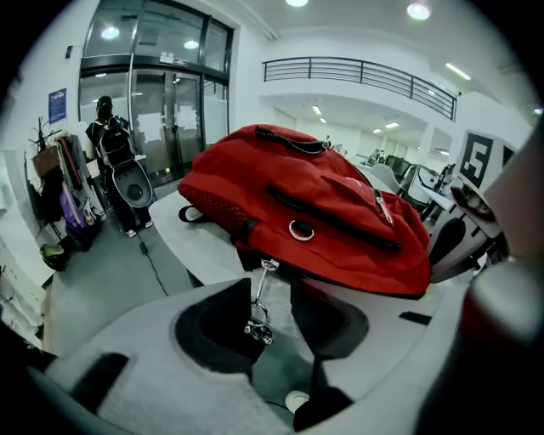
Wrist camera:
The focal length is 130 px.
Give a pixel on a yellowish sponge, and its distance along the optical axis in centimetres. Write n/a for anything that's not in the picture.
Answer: n/a
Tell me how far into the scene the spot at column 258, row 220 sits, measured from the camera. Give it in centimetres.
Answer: About 13.2 cm
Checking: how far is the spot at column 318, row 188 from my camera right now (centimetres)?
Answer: About 14.2 cm
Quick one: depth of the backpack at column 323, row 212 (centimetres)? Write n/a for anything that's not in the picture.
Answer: About 14.2 cm
